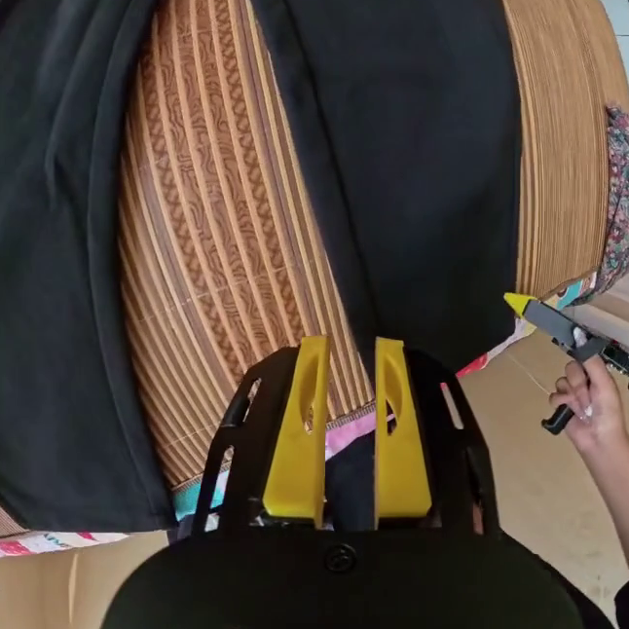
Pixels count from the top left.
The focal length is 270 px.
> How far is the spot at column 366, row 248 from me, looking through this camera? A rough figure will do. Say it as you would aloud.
Twenty-one centimetres
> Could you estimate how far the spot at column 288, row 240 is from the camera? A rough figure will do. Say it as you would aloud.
Nineteen centimetres
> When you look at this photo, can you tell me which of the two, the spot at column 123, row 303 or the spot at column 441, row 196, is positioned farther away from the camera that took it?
The spot at column 441, row 196
